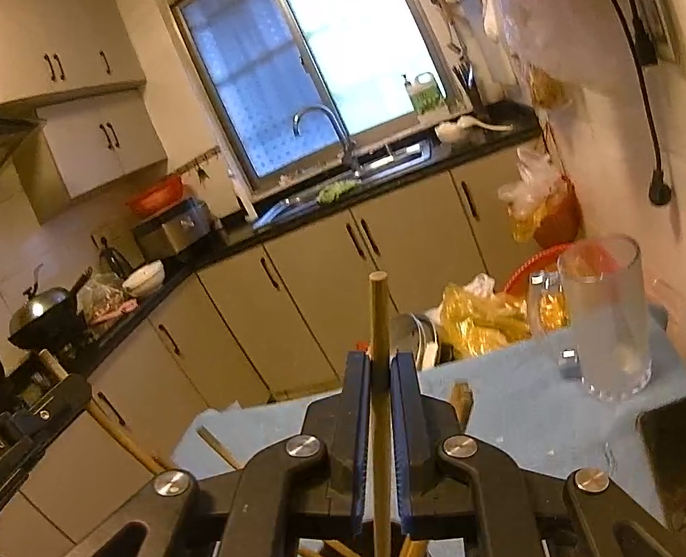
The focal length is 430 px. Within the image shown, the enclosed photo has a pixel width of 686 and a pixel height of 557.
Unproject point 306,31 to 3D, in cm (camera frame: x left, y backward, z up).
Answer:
(19.5, -180.7, 118.7)

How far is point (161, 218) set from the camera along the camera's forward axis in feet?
5.184

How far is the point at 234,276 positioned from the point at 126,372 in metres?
0.599

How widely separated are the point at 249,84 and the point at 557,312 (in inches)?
72.91

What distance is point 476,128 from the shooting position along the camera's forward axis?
1.336 meters

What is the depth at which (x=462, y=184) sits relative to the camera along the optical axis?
52.26 inches

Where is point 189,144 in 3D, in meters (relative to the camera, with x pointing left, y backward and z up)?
(0.807, -2.039, 0.685)

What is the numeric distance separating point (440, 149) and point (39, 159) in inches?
63.72

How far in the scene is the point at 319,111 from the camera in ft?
6.411

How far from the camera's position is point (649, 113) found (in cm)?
41.3

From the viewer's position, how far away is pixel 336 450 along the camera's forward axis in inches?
3.30

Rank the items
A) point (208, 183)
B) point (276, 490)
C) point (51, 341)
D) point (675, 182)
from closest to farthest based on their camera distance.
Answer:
point (276, 490)
point (675, 182)
point (51, 341)
point (208, 183)

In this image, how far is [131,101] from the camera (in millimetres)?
1881

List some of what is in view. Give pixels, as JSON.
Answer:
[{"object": "pale wooden chopstick", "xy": [379, 316]}]

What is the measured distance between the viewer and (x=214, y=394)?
5.205ft

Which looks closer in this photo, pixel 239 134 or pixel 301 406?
pixel 301 406

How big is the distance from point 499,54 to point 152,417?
1.686m

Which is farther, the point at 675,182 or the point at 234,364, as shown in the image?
the point at 234,364
